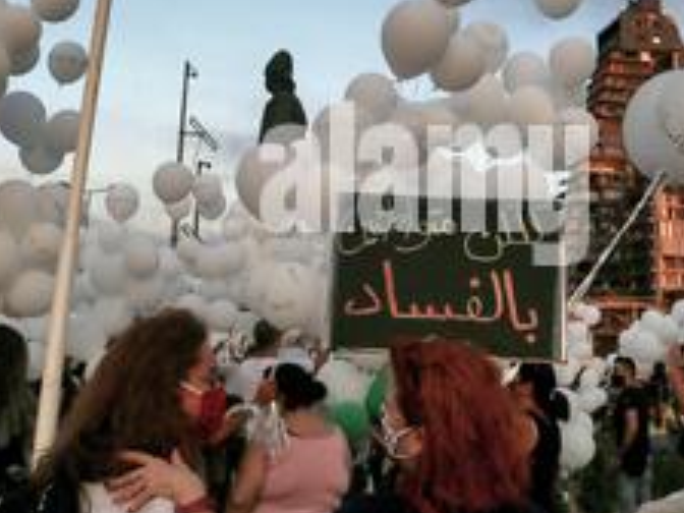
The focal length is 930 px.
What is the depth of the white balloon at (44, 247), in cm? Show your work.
Endpoints: (42, 221), (42, 266)
Real size ≈ 28.7 cm
Size in pixels = 266 - 221 = 45 px
Distance = focal length × real size / size in pixels = 930 × 28.7 / 45 = 593.1 cm
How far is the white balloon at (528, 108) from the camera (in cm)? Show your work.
Endpoints: (507, 106), (555, 106)
Real size ≈ 33.6 cm
Size in pixels = 555 - 507 = 48 px
Distance = focal length × real size / size in pixels = 930 × 33.6 / 48 = 651.0 cm
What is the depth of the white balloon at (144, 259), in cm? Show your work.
Endpoints: (141, 233), (141, 280)
Real size ≈ 36.2 cm
Size in pixels = 280 - 233 = 47 px
Distance = focal length × real size / size in pixels = 930 × 36.2 / 47 = 716.3 cm
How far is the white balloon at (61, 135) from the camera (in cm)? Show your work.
Endpoints: (61, 110), (61, 155)
Real size ≈ 31.8 cm
Size in pixels = 155 - 110 = 45 px
Distance = focal length × real size / size in pixels = 930 × 31.8 / 45 = 657.2 cm
